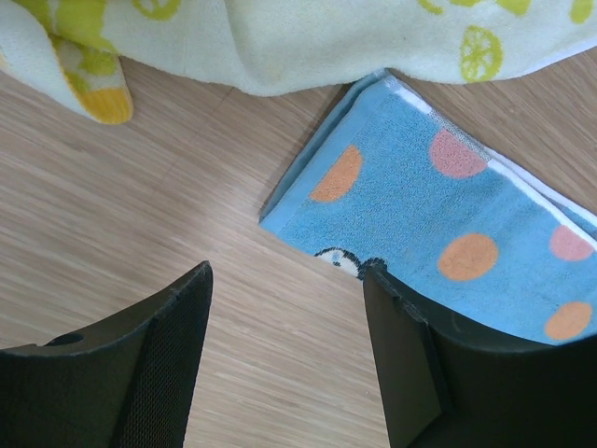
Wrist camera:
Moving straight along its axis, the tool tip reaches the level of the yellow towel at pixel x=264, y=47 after 12.2 centimeters.
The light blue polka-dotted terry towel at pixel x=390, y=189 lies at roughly 25.1 centimeters from the camera.
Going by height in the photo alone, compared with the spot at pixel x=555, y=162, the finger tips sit lower.
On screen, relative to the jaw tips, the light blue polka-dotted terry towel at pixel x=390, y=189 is higher.
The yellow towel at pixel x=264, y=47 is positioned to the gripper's left.
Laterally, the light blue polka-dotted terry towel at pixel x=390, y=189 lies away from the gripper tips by 6.6 centimeters to the right.
